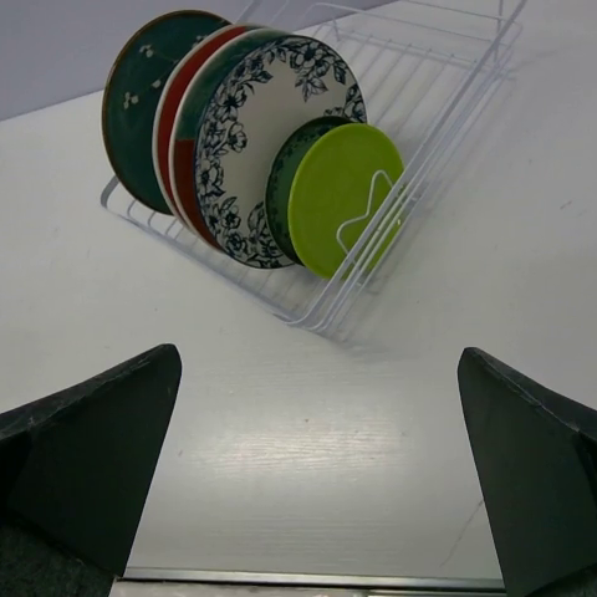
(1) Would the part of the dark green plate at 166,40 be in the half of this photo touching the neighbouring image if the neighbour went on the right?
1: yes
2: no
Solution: 2
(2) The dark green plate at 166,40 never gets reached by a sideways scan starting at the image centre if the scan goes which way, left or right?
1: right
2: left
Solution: 1
